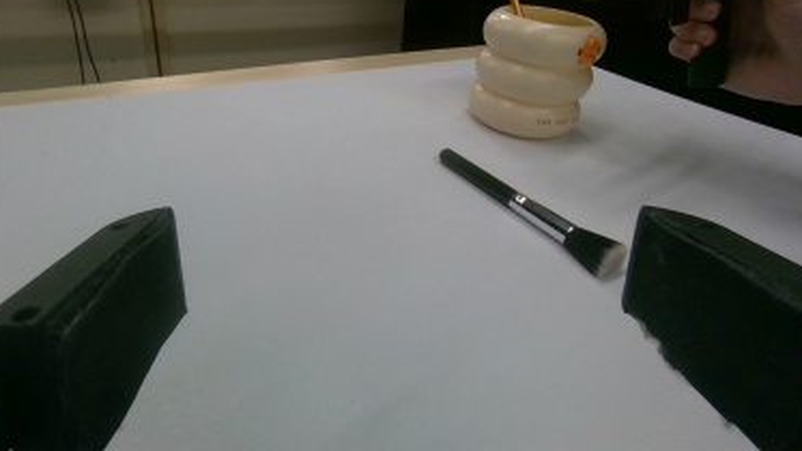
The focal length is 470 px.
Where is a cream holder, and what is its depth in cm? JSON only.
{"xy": [547, 44], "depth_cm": 36.5}
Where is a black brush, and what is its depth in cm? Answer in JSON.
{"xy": [600, 252], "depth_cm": 26.2}
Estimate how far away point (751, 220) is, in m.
0.33
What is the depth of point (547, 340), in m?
0.22
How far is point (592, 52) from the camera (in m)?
0.37
